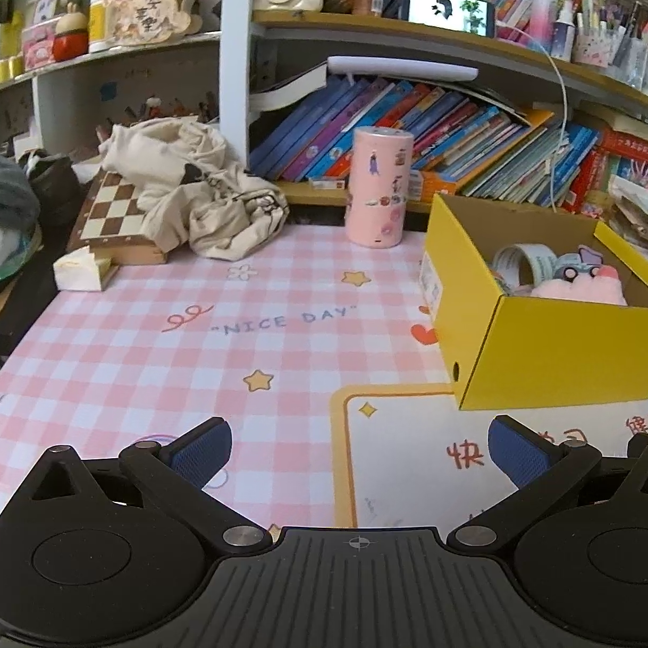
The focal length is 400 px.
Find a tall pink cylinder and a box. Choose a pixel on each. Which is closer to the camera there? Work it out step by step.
Tall pink cylinder: pixel (379, 178), depth ≈ 49.6 cm
Box: pixel (508, 351), depth ≈ 28.8 cm
Depths: 28.8 < 49.6
Closer: box
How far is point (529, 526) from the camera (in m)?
0.061
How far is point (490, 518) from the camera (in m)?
0.064
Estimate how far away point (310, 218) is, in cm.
64.9
